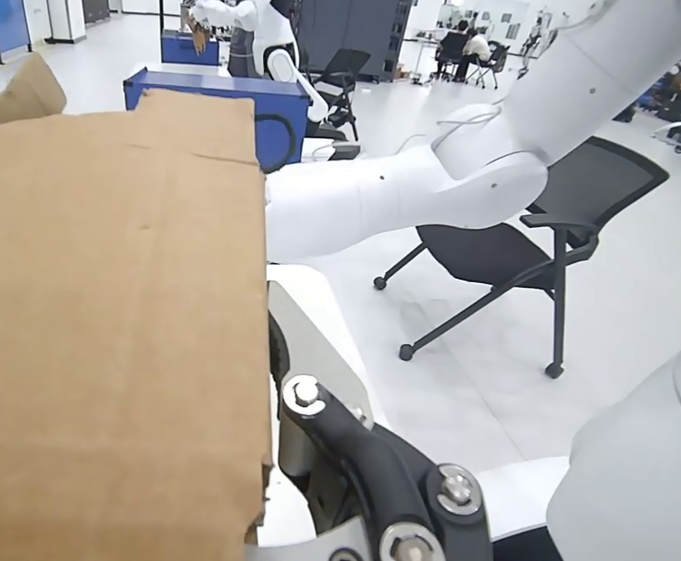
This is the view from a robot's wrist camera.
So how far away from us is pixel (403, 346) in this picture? 62 in
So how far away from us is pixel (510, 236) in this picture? 65 in
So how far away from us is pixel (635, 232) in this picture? 129 in
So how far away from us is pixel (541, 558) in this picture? 32 in
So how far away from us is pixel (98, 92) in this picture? 152 in
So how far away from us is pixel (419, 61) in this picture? 263 in
